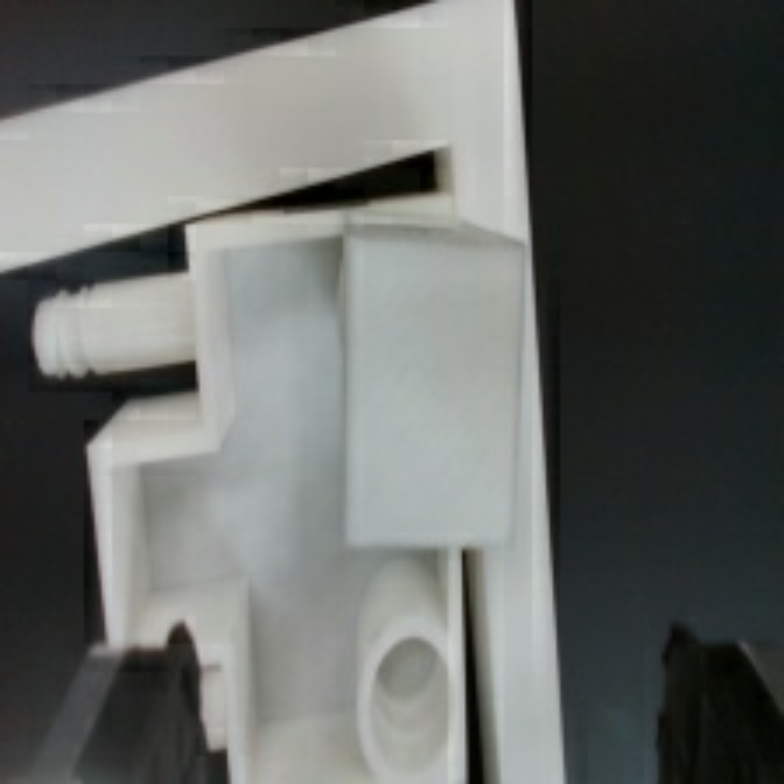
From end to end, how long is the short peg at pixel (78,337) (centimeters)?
4.6 cm
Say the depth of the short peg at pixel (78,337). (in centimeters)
16.0 cm
